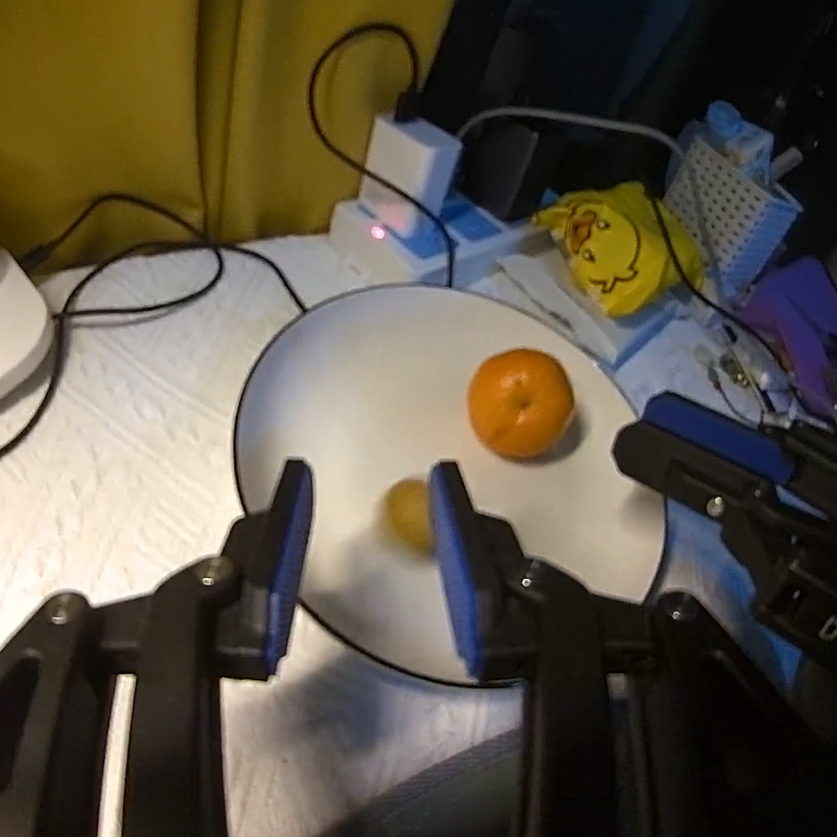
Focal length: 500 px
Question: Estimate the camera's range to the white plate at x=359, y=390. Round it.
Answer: The white plate at x=359, y=390 sits about 8 inches away.

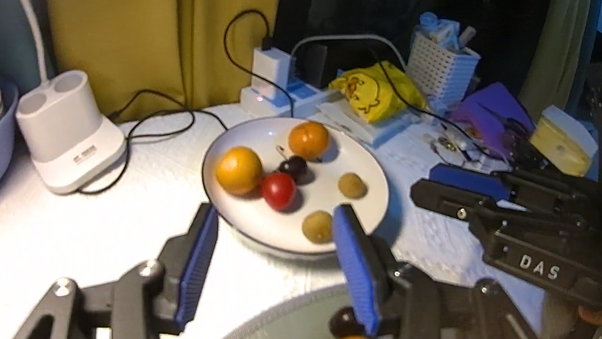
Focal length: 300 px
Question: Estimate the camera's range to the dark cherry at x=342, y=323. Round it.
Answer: The dark cherry at x=342, y=323 sits about 7 inches away.

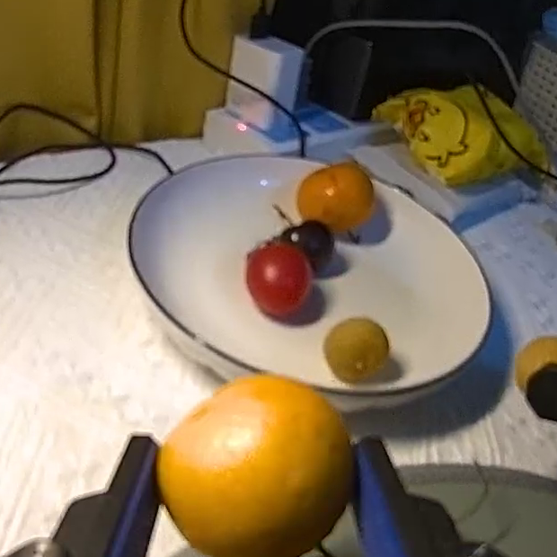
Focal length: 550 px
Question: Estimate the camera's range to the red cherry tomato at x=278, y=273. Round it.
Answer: The red cherry tomato at x=278, y=273 sits about 9 inches away.

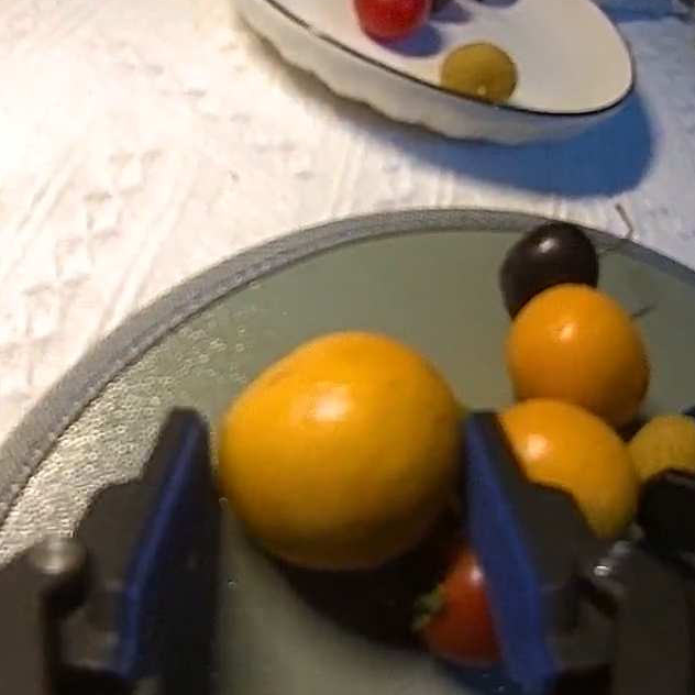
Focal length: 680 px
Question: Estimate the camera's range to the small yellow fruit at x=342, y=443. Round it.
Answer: The small yellow fruit at x=342, y=443 sits about 4 inches away.

